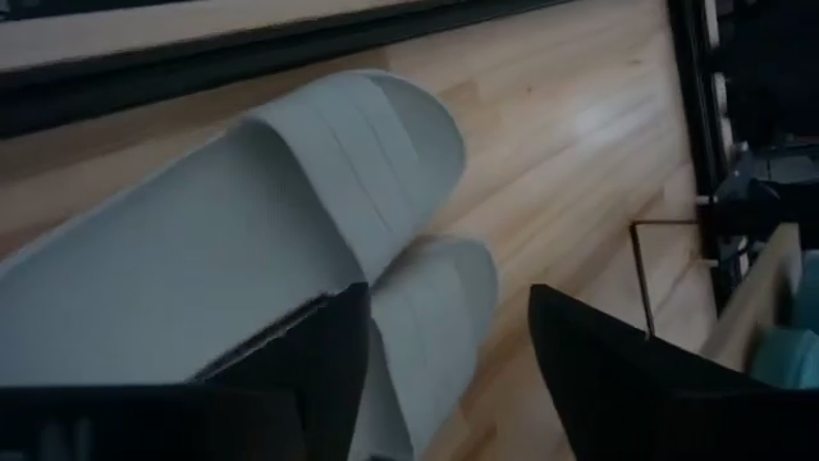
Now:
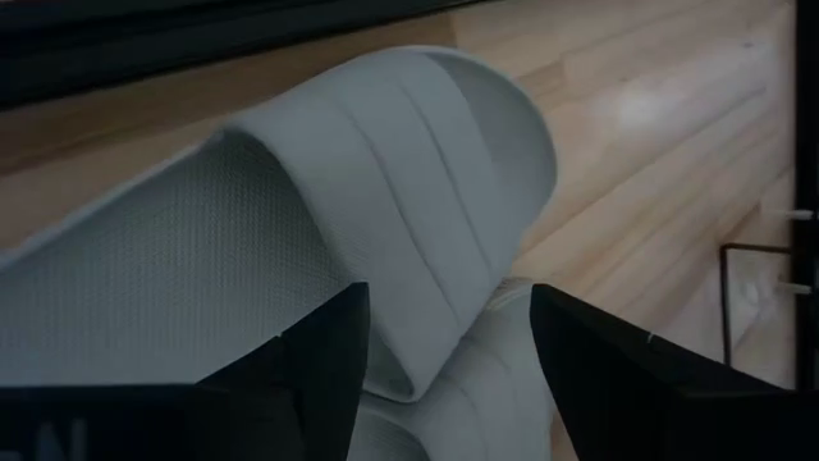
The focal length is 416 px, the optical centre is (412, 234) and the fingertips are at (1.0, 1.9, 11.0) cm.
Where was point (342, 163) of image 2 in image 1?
[320, 143]
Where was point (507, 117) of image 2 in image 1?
[426, 117]
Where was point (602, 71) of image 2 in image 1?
[507, 85]
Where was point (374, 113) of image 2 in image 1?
[335, 114]
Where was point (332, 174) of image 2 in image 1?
[314, 150]
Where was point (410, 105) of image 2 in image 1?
[355, 107]
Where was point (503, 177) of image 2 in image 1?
[426, 161]
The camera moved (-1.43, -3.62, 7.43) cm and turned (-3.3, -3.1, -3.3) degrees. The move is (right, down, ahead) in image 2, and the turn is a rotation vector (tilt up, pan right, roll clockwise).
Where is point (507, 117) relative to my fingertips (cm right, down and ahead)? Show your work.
In image 1: (426, 117)
Lens distortion: small
Corrected for the turn = (426, 117) rotated by (3.3, 3.1, 3.3) degrees = (457, 92)
Parallax in x = 457 - 507 = -50 px
Pixels from centre = 457 - 412 = 45 px
Depth = (focal length * move right - pixels from centre * move ahead) / parallax = (416 * (-1.43) - 45 * 7.43) / (-50) = (-594.88 - 334.35) / (-50) = -929.23 / (-50) = 18.6 cm
Right of the camera = (x - centre x) * depth / focal length = (507 - 412) * 18.6 / 416 = 4.2 cm
Down from the camera = (y - centre y) * depth / focal length = (117 - 234) * 18.6 / 416 = -5.2 cm
Offset = (right, down, depth) - fingertips = (4.2, -5.2, 18.6) - (1.0, 1.9, 11.0) = (3.2, -7.1, 7.6) cm
Between the fingers? no
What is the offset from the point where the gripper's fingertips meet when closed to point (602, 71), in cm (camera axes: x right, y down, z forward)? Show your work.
In image 1: (507, 85)
Lens distortion: small
Corrected for the turn = (507, 85) rotated by (3.3, 3.1, 3.3) degrees = (543, 62)
Parallax in x = 543 - 602 = -59 px
Pixels from centre = 543 - 412 = 131 px
Depth = (focal length * move right - pixels from centre * move ahead) / parallax = (416 * (-1.43) - 131 * 7.43) / (-59) = (-594.88 - 973.33) / (-59) = -1568.21 / (-59) = 26.6 cm
Right of the camera ≈ 12.3 cm
Down from the camera ≈ -10.5 cm
Offset = (right, down, depth) - fingertips = (12.3, -10.5, 26.6) - (1.0, 1.9, 11.0) = (11.3, -12.4, 15.6) cm
Between the fingers? no
